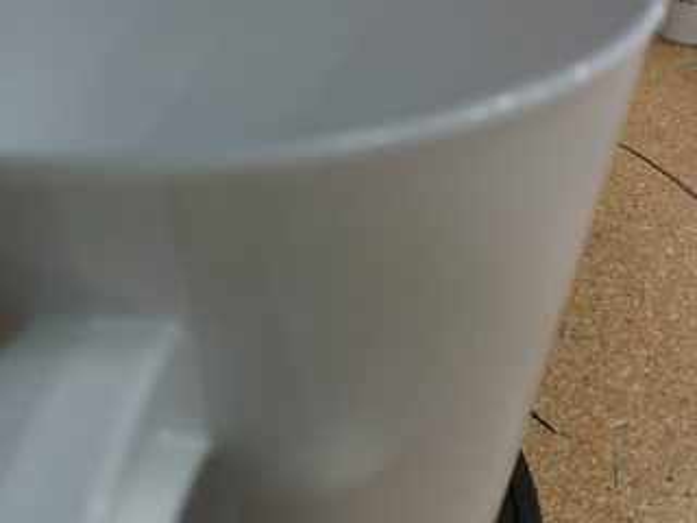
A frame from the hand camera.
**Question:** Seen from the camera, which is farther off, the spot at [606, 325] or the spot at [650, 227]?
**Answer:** The spot at [650, 227].

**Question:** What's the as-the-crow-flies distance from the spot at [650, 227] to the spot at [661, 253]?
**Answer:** Roughly 0.6 inches.

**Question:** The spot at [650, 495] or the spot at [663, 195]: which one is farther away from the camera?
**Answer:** The spot at [663, 195].

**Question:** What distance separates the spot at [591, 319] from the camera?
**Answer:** Roughly 8.2 inches.

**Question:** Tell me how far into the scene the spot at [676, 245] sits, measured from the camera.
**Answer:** Roughly 9.4 inches.

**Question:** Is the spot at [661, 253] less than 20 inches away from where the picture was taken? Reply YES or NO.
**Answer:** YES.

